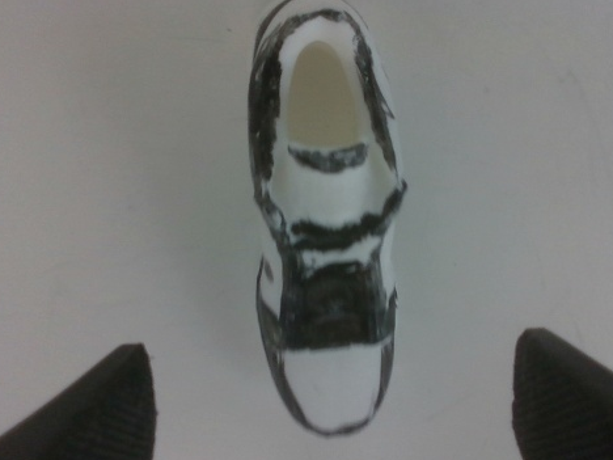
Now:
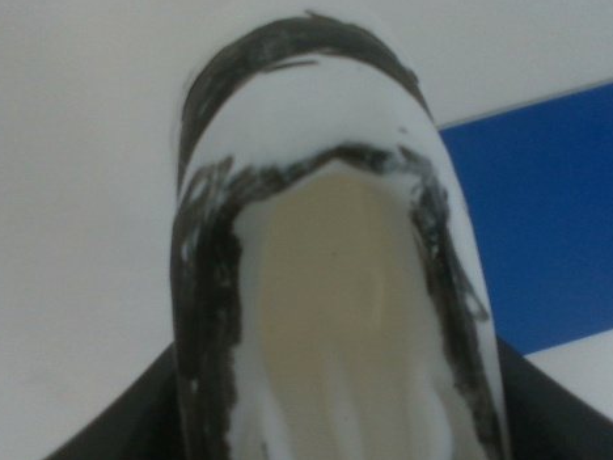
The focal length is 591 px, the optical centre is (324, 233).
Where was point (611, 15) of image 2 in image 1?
out of view
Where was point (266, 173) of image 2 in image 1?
moved
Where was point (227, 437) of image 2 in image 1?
moved
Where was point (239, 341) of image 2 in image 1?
moved
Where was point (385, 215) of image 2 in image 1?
moved
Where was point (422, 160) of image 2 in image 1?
out of view
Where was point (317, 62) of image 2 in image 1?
out of view
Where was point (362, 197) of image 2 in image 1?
moved
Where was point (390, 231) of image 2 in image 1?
moved
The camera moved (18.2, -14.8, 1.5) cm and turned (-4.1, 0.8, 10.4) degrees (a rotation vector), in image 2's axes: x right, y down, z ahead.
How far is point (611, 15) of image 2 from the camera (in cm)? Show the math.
Match in image 1: out of view, so can't triangulate
Estimated depth: about 21.3 cm
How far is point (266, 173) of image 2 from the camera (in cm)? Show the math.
Match in image 1: it moved, so can't triangulate
Estimated depth: about 8.3 cm
